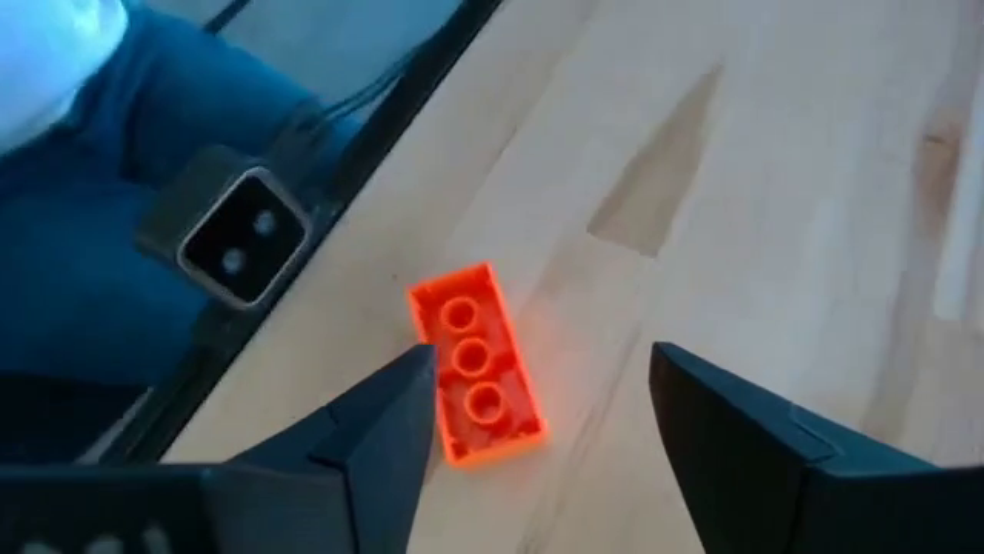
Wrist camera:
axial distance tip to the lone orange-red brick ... 4.7 centimeters
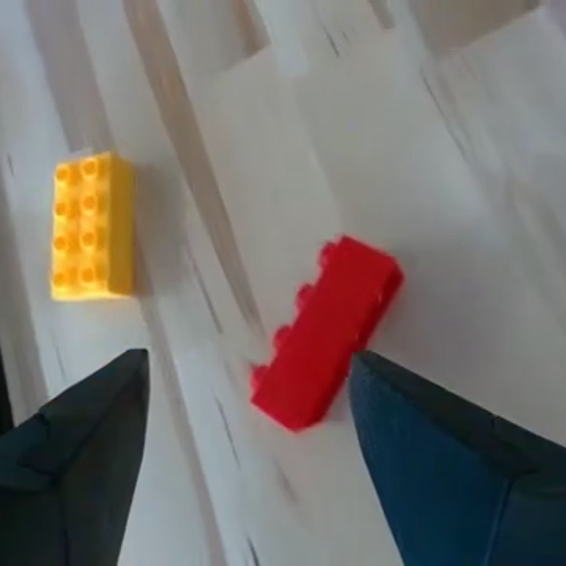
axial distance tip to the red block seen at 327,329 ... 5.0 centimeters
